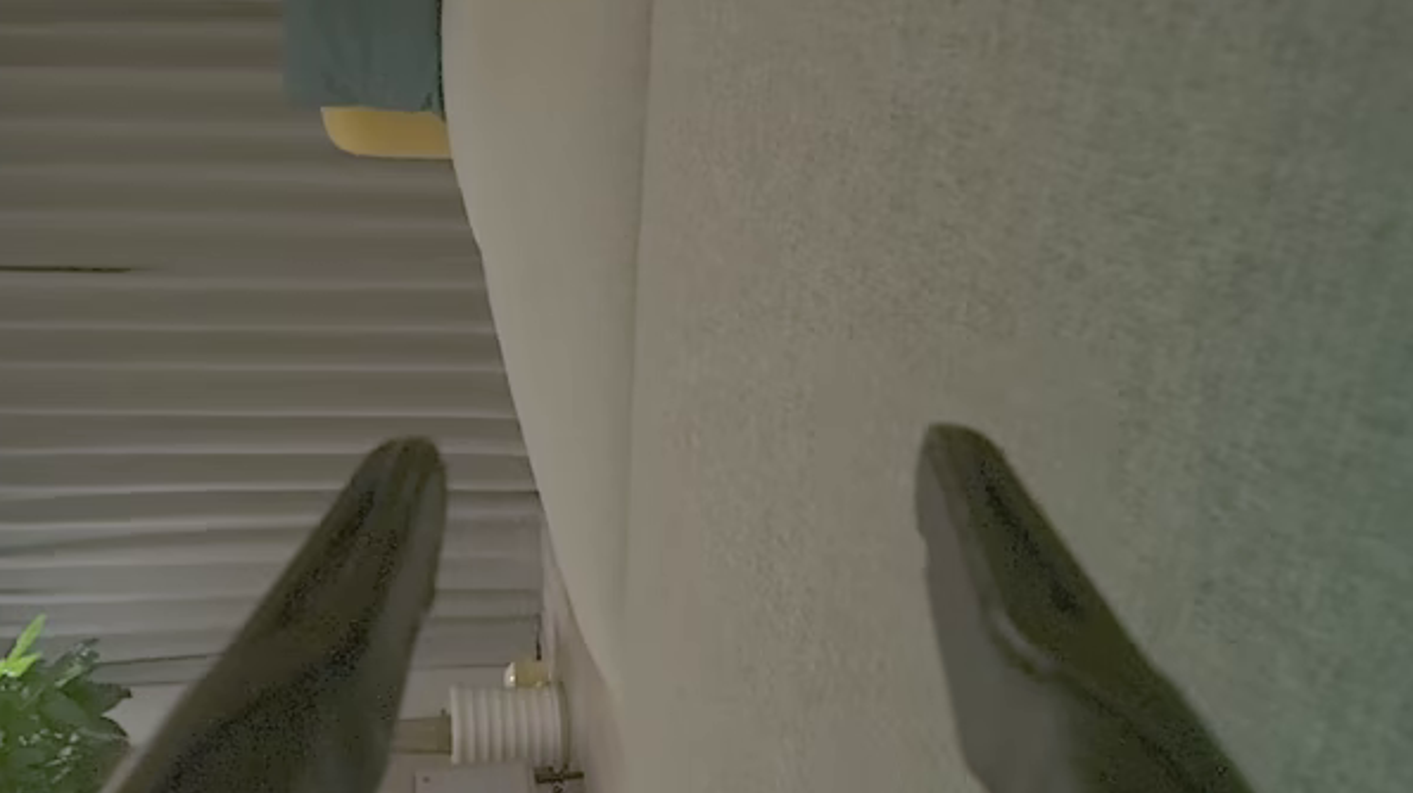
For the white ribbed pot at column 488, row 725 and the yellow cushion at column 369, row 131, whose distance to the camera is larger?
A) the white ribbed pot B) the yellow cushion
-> A)
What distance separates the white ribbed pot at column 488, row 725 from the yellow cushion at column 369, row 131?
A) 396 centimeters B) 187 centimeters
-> B)
